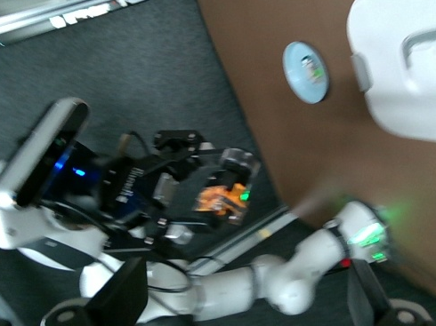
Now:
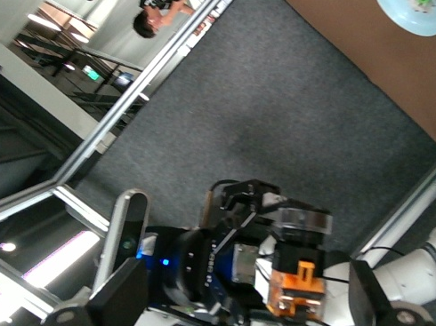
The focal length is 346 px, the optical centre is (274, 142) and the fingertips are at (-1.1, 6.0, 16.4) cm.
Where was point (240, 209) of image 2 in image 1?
[169, 151]
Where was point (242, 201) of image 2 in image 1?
[172, 146]
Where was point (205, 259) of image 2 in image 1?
[122, 180]
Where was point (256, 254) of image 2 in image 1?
[176, 187]
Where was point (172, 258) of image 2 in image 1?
[89, 171]
